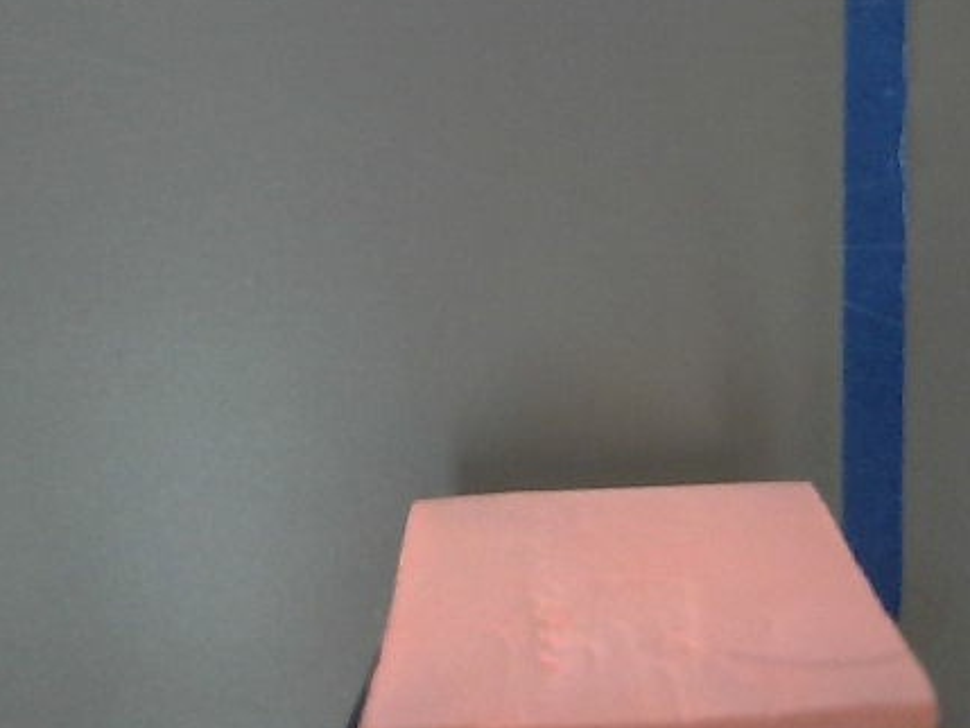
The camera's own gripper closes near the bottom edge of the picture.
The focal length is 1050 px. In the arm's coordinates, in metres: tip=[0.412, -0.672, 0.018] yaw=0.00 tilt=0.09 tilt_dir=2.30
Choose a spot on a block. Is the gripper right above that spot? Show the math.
Block: pixel (622, 672)
Where the gripper would land: (623, 693)
Offset right in the picture ≈ 0.000 m
Offset up in the picture ≈ 0.018 m
Picture right, in the arm's axes = (cos(yaw), sin(yaw)) = (cos(0.00), sin(0.00)) = (1.000, 0.000)
Picture up, in the arm's axes = (-sin(yaw), cos(yaw)) = (0.000, 1.000)
Move = offset right × picture right + offset up × picture up = 0.000 × (1.000, 0.000) + 0.018 × (0.000, 1.000) = (0.000, 0.018) m
Target = tip + move = (0.412, -0.672) + (0.000, 0.018) = (0.412, -0.654) m
Length of the move = √(0.000² + 0.018²) = 0.018 m
Lined up (within 0.02 m)? 0.018 < 0.02, so yes
